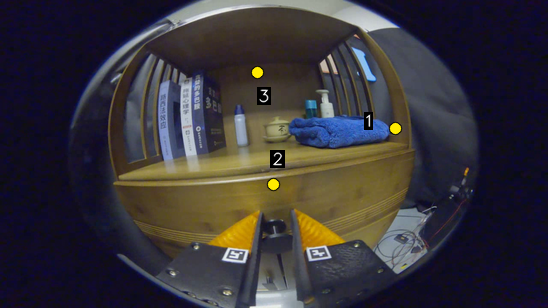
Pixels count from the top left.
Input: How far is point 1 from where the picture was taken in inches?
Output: 8 inches
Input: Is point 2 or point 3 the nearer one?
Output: point 2
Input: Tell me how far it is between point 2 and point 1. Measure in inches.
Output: 11 inches
